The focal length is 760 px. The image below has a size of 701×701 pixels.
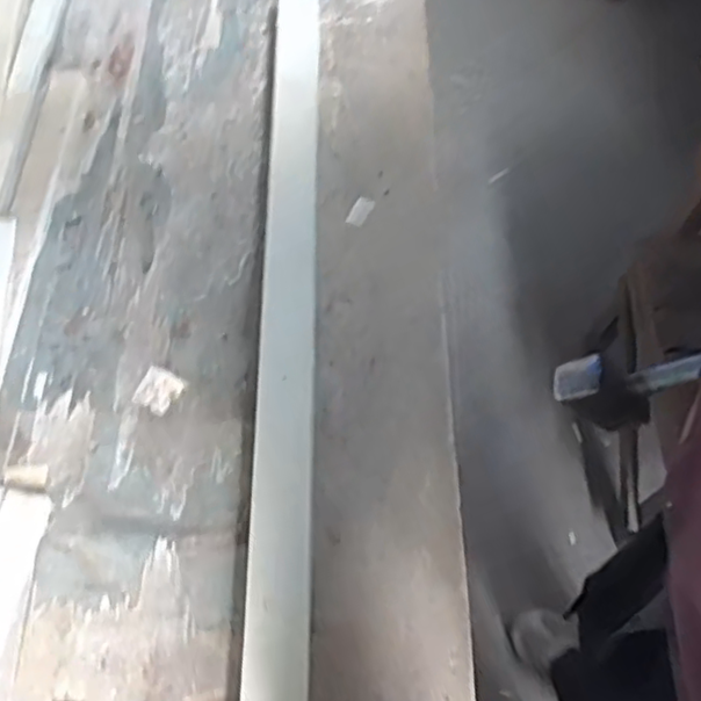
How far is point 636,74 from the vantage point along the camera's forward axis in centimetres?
206.3

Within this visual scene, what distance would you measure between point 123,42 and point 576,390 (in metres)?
0.753

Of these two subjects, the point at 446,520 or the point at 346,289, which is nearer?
the point at 446,520

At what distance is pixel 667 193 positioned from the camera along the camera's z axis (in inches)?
70.98

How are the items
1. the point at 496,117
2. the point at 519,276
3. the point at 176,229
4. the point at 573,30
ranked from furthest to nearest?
the point at 573,30 > the point at 496,117 > the point at 519,276 > the point at 176,229

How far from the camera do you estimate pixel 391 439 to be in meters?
0.694

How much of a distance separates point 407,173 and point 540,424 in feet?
2.303

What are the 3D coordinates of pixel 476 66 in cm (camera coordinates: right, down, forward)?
(32.2, -73.6, 200.3)

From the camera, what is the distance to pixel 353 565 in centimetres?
63.3

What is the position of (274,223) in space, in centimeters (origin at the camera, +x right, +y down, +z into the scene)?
(-8.1, -13.4, 79.5)

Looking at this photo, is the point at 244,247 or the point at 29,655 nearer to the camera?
the point at 29,655

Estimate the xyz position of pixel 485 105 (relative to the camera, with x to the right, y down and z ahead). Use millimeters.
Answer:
(325, -598, 1884)

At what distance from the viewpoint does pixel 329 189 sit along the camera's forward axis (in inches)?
33.61

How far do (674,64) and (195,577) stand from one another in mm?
2032

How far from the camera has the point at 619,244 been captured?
1.766 m

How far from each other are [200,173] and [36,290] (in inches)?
9.12

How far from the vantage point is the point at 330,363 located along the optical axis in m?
0.743

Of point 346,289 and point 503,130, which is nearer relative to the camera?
point 346,289

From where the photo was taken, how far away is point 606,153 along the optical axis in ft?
6.057

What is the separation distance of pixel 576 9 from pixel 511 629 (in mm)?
1721

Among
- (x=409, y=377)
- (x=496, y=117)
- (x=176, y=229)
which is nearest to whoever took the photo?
(x=409, y=377)

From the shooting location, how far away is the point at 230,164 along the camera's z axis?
874mm

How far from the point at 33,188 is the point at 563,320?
1177 mm
